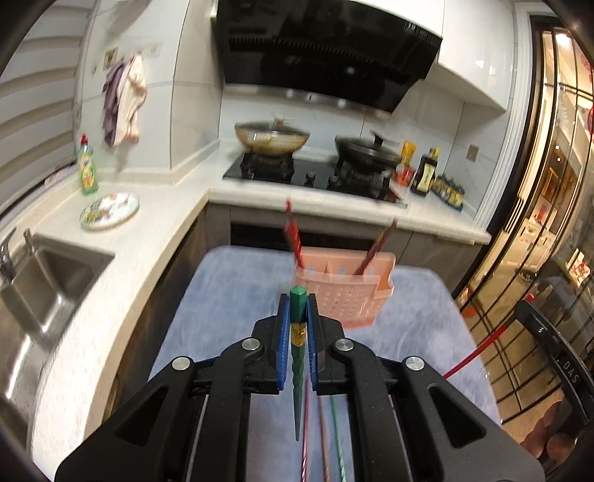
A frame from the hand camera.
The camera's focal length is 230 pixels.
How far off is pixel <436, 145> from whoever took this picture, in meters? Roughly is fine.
1.18 m

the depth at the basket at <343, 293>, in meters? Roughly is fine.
0.37 m

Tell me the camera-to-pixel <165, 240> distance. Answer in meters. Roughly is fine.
0.46 m

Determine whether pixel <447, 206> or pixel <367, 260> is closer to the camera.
Pixel <367, 260>

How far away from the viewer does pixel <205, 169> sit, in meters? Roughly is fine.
0.85 m

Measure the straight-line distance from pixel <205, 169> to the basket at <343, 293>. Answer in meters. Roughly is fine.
0.77 m

